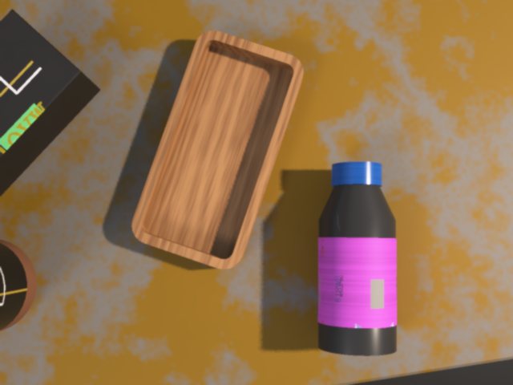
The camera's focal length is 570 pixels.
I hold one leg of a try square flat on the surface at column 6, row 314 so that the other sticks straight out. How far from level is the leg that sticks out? 0°
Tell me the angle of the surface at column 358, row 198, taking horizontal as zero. 25°
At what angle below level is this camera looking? 85°
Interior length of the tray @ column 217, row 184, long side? 13cm
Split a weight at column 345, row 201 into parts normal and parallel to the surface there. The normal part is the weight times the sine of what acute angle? 53°
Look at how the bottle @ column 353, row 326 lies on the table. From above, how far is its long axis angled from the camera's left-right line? 89°
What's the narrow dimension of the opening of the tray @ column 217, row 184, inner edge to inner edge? 6cm
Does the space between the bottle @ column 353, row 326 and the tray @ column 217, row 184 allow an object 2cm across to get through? yes
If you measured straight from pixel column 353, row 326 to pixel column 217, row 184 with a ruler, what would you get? 12cm
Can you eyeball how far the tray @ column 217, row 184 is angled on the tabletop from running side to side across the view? 71°
